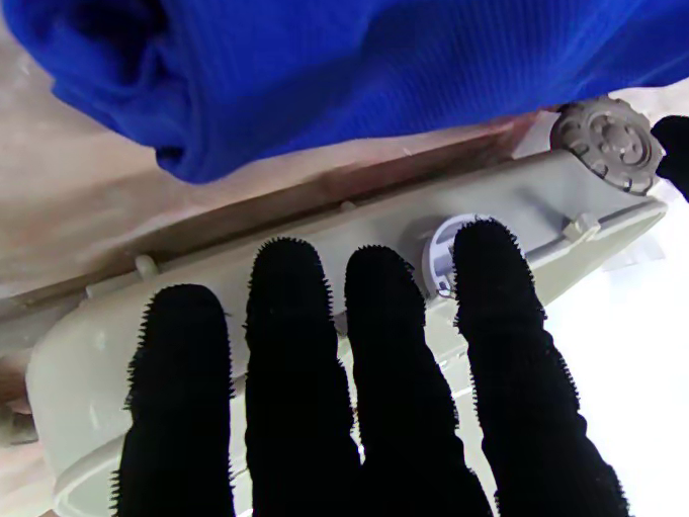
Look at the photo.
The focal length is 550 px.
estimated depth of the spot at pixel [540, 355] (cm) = 10.3
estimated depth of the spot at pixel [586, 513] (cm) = 8.3
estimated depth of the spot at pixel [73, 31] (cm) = 10.1
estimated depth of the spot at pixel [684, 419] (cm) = 61.5
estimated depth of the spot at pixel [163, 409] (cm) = 10.9
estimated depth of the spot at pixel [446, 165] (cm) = 25.9
